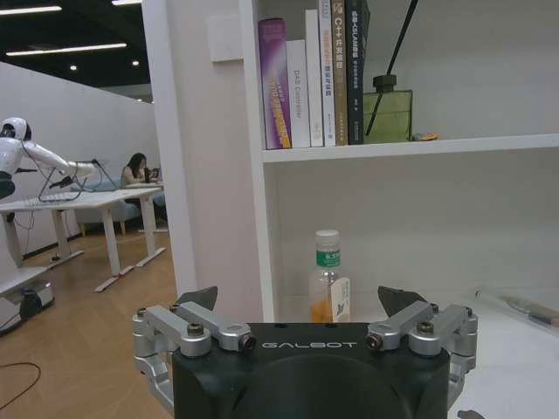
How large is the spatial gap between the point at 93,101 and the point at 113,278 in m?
3.06

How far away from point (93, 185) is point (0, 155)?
1.44 m

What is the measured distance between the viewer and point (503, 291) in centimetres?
77.2

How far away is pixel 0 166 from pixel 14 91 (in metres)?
2.07

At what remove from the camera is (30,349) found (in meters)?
2.06

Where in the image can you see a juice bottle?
(327, 279)

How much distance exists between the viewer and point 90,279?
314.7cm

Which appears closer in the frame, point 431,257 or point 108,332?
point 431,257

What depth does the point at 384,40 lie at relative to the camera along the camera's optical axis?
698 millimetres

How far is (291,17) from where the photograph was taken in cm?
69.6

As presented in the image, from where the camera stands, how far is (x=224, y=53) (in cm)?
72.5

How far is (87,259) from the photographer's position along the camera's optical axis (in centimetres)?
375.7

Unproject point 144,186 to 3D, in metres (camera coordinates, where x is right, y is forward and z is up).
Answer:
(-1.760, 4.430, 0.367)

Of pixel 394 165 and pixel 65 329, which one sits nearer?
pixel 394 165

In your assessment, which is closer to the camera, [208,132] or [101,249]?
[208,132]

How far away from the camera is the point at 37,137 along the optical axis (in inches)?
156.91

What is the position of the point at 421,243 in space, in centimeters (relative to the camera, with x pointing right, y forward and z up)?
(31.7, 77.7, -6.4)

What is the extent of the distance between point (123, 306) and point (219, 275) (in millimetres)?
2065
